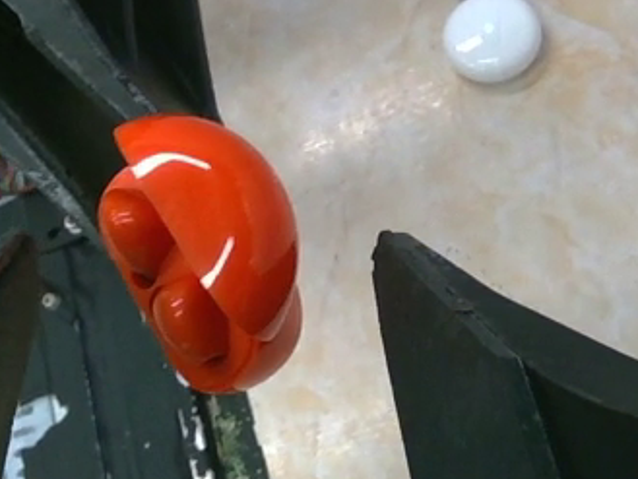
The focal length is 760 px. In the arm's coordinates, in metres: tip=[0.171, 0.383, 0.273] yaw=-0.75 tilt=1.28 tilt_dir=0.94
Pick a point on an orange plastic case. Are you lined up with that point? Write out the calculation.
Orange plastic case: pixel (198, 218)
Where the gripper would land if it went straight down: (211, 245)
Error right in the image ≈ 0.009 m
Error up in the image ≈ -0.002 m
Image right, in the arm's axes = (cos(yaw), sin(yaw)) = (cos(-0.75), sin(-0.75)) = (0.732, -0.682)
Image up, in the arm's axes = (-sin(yaw), cos(yaw)) = (0.682, 0.732)
Move = error right × image right + error up × image up = 0.009 × (0.732, -0.682) + (-0.002) × (0.682, 0.732) = (0.005, -0.008) m
Goal = tip + move = (0.171, 0.383) + (0.005, -0.008) = (0.176, 0.375) m
Distance to move = √(0.005² + (-0.008)²) = 0.009 m
Lined up (within 0.02 m)? 0.009 < 0.02, so yes
